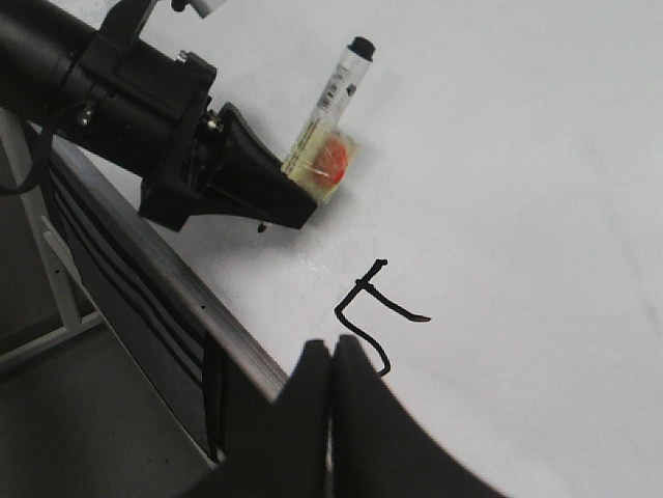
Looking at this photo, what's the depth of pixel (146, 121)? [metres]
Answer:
0.242 metres.
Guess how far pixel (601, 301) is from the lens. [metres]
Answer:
0.254 metres.
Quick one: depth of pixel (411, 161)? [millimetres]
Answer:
316 millimetres.
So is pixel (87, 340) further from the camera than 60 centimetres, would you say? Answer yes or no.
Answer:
Yes.
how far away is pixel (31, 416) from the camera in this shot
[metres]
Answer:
1.222 metres.
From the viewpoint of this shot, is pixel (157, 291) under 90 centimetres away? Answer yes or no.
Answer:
Yes.
